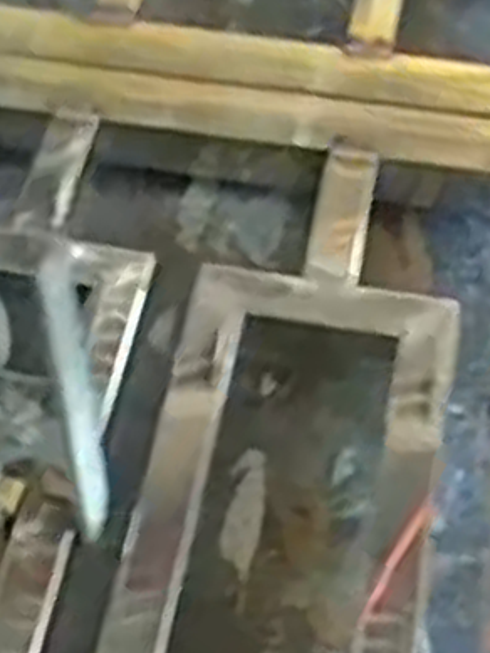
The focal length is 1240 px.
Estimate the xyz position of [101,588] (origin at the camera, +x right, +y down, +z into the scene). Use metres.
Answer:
(-0.064, 0.116, 0.552)

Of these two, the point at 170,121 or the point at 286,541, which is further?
the point at 170,121

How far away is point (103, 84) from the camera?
0.679m

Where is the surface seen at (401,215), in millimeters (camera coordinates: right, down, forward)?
(86, -61, 686)

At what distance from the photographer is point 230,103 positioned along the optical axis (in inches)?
26.55

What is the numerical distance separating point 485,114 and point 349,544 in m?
0.243

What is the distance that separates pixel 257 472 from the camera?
609mm

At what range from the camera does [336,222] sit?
0.634m

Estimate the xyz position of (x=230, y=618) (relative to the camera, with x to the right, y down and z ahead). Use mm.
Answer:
(-7, 133, 571)

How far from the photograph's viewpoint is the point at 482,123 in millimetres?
667

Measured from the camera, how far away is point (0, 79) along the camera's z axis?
684 mm

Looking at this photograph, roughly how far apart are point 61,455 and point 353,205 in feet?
0.714

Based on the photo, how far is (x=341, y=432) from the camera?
61.8 centimetres

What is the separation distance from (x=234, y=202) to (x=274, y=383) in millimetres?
117

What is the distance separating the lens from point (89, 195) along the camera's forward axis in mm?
703

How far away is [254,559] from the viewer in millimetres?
583

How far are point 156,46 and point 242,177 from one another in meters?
0.088

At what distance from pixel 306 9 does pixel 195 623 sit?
39.9 cm

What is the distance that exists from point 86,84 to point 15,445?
254mm
